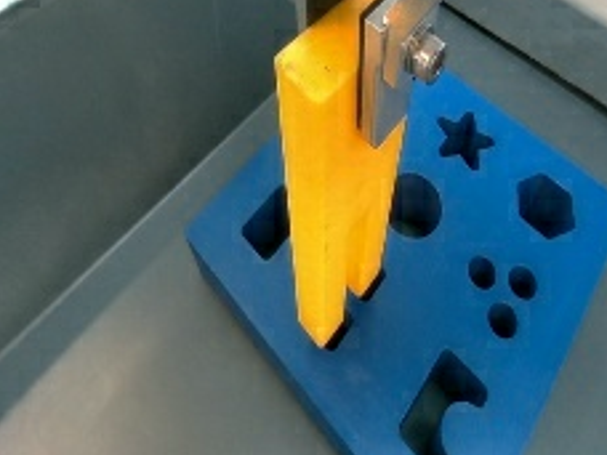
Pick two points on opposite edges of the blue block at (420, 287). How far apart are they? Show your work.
Actual span ~ 23.5 cm
Endpoints: (305, 403), (557, 151)
Apparent span = sqrt((557 - 305)**2 + (403 - 151)**2) = 356 px
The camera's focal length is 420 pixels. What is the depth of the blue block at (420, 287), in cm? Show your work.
Depth = focal length * actual span / apparent span = 420 * 23.5 / 356 = 27.7 cm
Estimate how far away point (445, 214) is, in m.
0.296
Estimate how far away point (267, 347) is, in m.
0.263
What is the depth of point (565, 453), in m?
0.271
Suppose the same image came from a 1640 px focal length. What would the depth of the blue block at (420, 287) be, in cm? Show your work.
Depth = focal length * actual span / apparent span = 1640 * 23.5 / 356 = 108.3 cm
